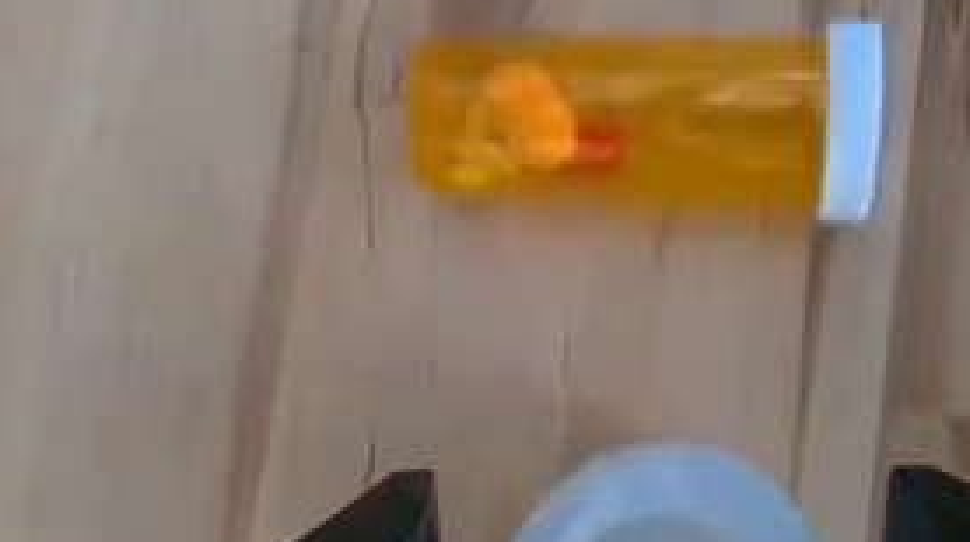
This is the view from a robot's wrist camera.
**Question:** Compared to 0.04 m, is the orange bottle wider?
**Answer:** no

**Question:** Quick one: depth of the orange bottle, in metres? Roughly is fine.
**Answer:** 0.16 m

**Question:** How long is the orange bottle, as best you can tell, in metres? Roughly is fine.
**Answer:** 0.07 m

